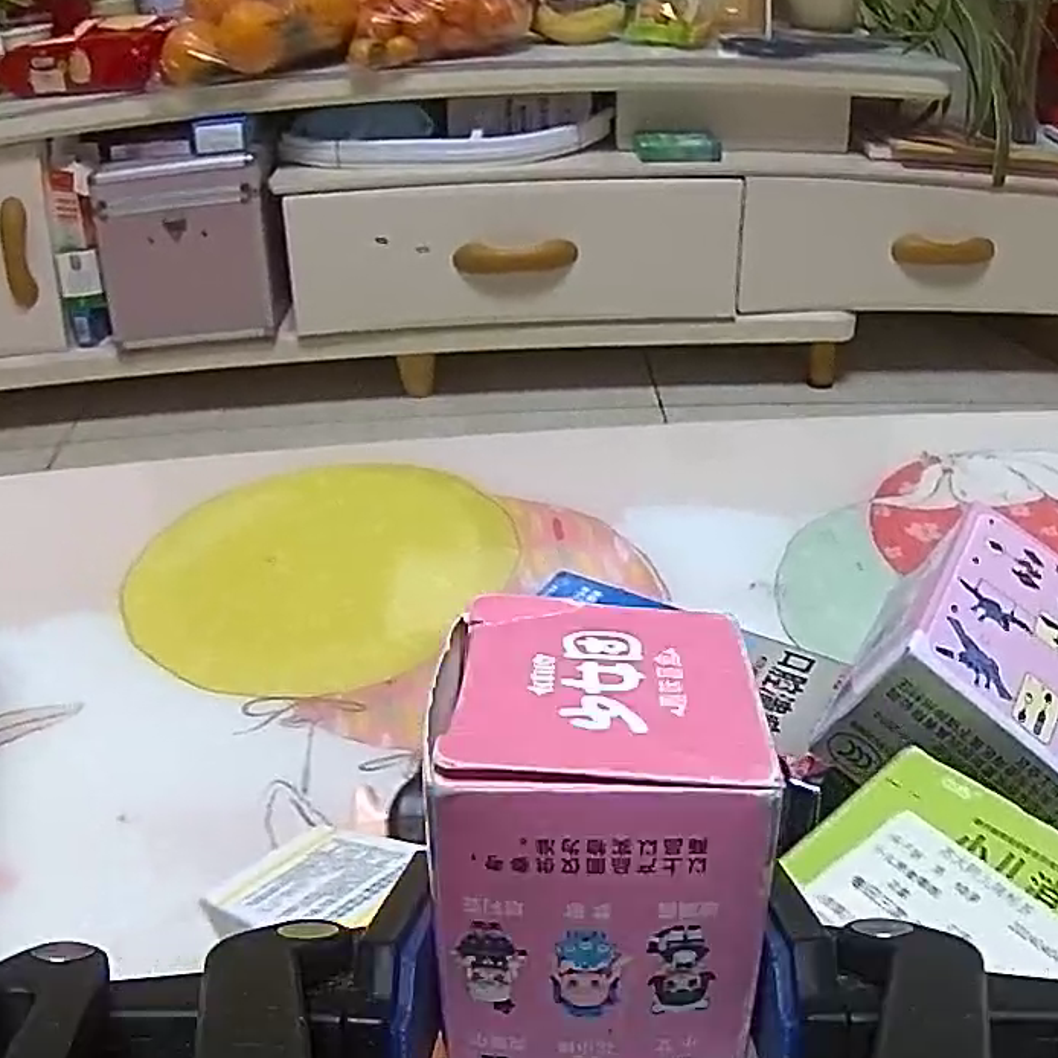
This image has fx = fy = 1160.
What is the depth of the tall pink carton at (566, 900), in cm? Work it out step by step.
Actual size ≈ 3.5 cm
Endpoints: (431, 887), (765, 921)
Size in the image = √((765 − 431)² + (921 − 887)²) = 336 px
Depth = focal length × actual size ÷ size in the image = 1160 × 3.5 ÷ 336 = 12.1 cm
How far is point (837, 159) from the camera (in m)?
1.391
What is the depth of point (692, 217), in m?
1.367
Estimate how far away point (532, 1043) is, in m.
0.128
